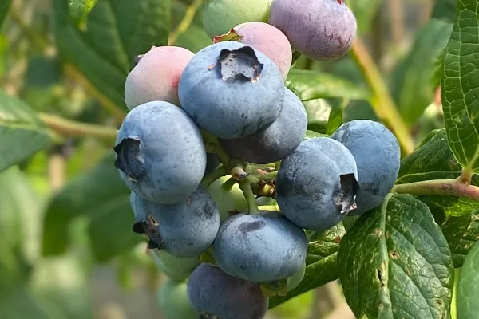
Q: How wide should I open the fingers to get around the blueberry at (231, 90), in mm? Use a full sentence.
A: The width of the blueberry at (231, 90) is 16 mm.
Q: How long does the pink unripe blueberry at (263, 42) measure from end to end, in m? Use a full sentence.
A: Tip to tip, the pink unripe blueberry at (263, 42) measures about 0.010 m.
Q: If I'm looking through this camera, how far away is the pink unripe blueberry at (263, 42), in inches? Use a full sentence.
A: Seen from the camera, the pink unripe blueberry at (263, 42) lies at a depth of 6.3 in.
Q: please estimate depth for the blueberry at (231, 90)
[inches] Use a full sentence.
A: In camera coordinates, the blueberry at (231, 90) has a depth of 5.8 in.
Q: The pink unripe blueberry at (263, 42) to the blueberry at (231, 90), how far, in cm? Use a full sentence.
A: In the real scene, the pink unripe blueberry at (263, 42) and the blueberry at (231, 90) are separated by 1.7 cm, point to point.
